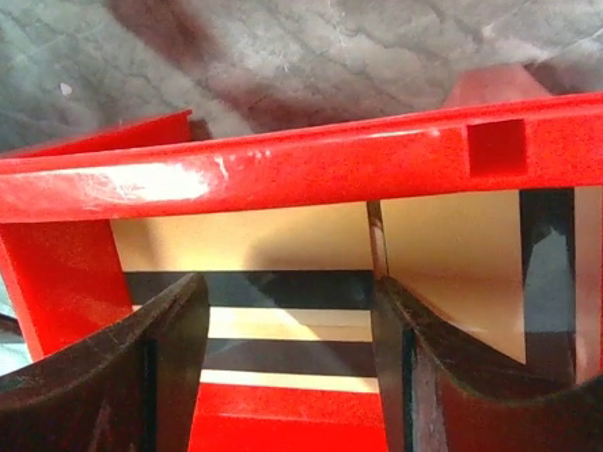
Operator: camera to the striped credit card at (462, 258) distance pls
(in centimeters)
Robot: The depth is 15 centimeters.
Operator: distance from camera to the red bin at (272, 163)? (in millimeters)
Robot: The depth is 80 millimeters.
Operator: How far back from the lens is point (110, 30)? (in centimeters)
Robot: 16 centimeters, roughly.
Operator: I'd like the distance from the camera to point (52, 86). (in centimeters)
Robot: The depth is 17 centimeters.
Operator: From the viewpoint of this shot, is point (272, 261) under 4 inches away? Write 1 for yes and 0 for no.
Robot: 0
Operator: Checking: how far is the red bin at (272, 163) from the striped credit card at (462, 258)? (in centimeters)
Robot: They're about 9 centimeters apart.
